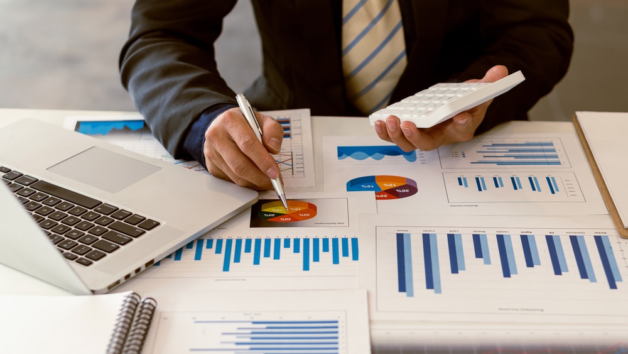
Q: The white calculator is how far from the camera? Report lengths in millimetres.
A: 857 millimetres
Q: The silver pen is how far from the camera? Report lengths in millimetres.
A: 866 millimetres
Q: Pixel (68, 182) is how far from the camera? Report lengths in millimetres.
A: 882 millimetres
